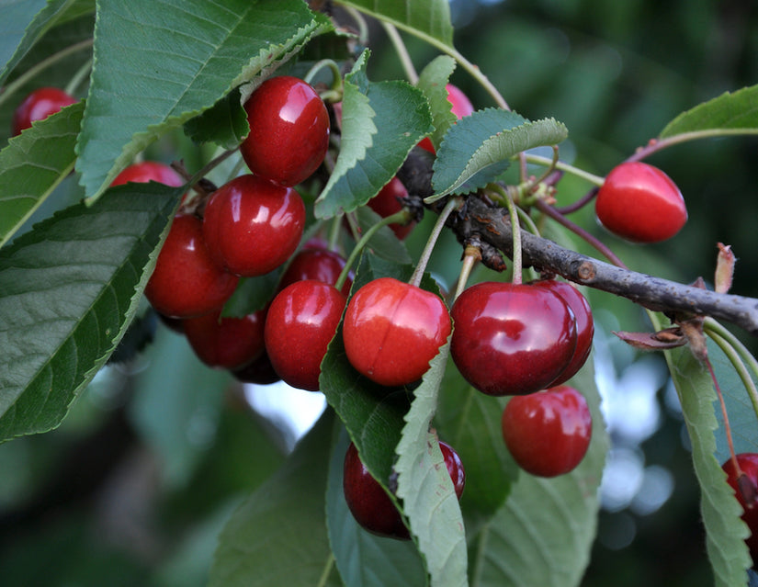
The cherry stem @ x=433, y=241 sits 21.2 cm from the camera.
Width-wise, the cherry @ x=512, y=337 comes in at 2.3 cm.
